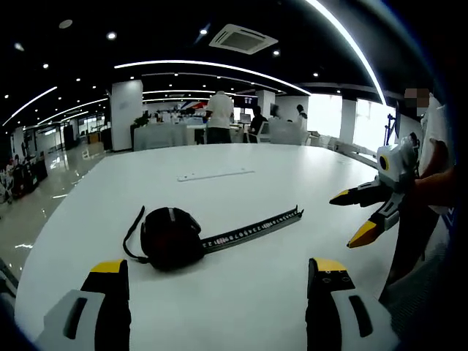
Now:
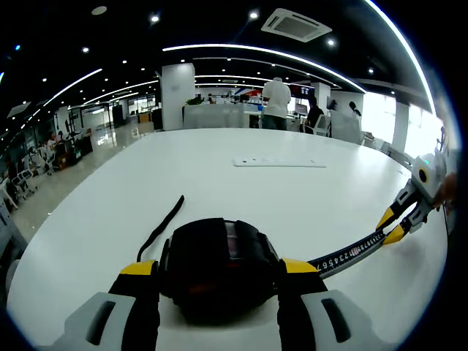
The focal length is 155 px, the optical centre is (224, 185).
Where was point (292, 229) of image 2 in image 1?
[220, 218]
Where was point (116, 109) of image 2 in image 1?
[67, 129]
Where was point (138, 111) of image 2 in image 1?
[88, 131]
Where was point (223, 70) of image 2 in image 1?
[170, 85]
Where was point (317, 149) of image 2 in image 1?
[251, 157]
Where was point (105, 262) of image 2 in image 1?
[99, 257]
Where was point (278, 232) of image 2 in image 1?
[210, 221]
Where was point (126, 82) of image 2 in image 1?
[78, 101]
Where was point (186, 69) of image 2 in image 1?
[135, 86]
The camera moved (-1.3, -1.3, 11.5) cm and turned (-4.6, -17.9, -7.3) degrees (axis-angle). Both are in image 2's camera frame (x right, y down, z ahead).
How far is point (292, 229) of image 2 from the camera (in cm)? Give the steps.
Same point in image 1: (220, 218)
Lens distortion: too large to triangulate
Depth by eye ≈ 19.8 cm
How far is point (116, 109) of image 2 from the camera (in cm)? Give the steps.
Same point in image 1: (67, 129)
Lens distortion: too large to triangulate
Depth by eye ≈ 445.0 cm
